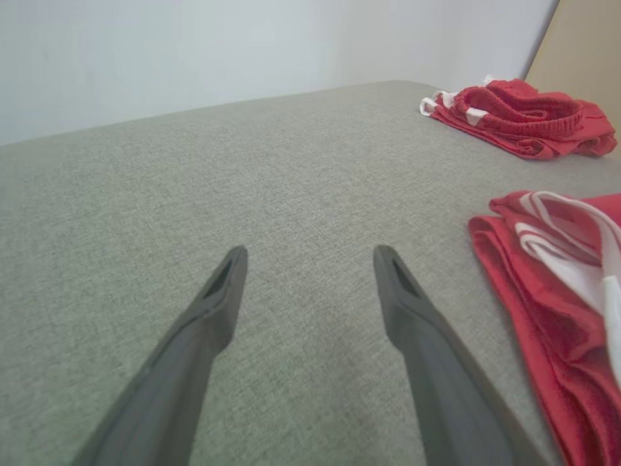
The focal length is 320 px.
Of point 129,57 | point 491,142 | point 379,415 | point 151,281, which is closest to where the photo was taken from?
point 379,415

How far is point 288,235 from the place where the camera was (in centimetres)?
16.8

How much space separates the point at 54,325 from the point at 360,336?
12.2cm

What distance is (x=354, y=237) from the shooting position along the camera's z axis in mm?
174

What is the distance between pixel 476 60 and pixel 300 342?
40.23 inches

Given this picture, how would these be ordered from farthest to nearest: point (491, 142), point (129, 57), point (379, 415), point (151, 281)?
1. point (129, 57)
2. point (491, 142)
3. point (151, 281)
4. point (379, 415)

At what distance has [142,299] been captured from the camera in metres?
0.129

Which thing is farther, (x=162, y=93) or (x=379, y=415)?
(x=162, y=93)

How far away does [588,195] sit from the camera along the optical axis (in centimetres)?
25.3

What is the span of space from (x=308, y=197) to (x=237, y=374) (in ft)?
0.377

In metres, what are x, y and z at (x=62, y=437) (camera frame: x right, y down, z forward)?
(-0.077, 0.063, 0.090)

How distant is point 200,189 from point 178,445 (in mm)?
154

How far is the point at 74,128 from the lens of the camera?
41.6cm

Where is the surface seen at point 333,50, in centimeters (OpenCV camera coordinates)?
(4.4, -34.5, 60.2)

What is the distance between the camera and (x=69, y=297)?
0.410 feet

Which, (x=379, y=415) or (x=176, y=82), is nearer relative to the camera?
(x=379, y=415)

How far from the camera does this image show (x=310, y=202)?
0.635 ft

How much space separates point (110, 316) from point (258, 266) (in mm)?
64

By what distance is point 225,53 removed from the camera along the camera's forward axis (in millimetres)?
490

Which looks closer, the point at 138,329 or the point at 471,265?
the point at 138,329

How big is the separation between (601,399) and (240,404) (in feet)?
0.447

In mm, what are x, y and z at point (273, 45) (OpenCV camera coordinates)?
(-61, -312, 528)

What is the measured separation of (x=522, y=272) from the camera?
15.6 centimetres
